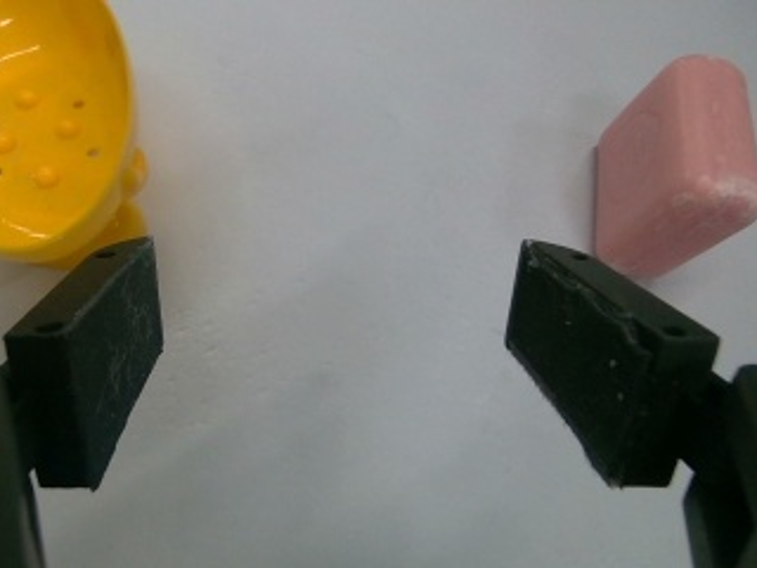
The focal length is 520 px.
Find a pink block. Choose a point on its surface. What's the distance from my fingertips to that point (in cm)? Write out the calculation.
Where the fingertips would meet: at (348, 293), depth ≈ 11.2 cm
Pink block: at (680, 195), depth ≈ 17.0 cm
Ahead = object depth - fingertip depth = 17.0 - 11.2 = 5.8 cm
Right of the fingertips ≈ 11.6 cm
Down from the fingertips ≈ -3.2 cm
Total distance = √(ahead² + right² + down²) = √(5.8² + 11.6² + (-3.2)²) = 13.4 cm
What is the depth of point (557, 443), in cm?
17.5
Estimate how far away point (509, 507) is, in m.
0.16
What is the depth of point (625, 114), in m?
0.22
